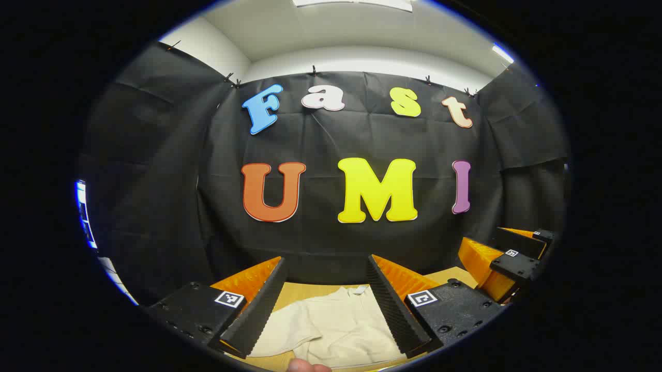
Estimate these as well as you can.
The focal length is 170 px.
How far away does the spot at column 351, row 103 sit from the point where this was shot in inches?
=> 30.2
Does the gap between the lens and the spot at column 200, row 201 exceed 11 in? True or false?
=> True
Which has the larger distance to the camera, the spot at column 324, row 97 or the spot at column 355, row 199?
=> spot at column 324, row 97
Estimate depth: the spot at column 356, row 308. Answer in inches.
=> 17.1
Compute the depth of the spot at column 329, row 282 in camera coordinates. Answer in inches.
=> 25.8
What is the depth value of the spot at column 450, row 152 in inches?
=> 26.9
